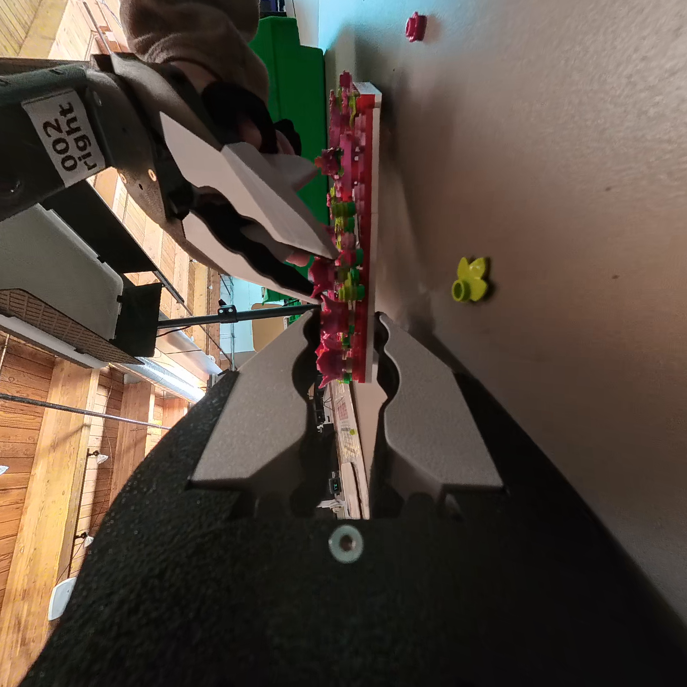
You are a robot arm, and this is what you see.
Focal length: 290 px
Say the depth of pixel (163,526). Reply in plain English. The depth at pixel (163,526) is 2.2 inches.
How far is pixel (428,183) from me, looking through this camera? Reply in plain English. The depth of pixel (428,183) is 4.4 inches.
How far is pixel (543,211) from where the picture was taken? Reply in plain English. The depth at pixel (543,211) is 2.5 inches.
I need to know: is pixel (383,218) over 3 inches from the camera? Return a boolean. true
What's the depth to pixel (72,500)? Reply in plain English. The range from the camera to pixel (72,500) is 108.1 inches.
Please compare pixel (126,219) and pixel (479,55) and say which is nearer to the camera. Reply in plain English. Depth-wise, of pixel (126,219) and pixel (479,55), the nearer is pixel (479,55).
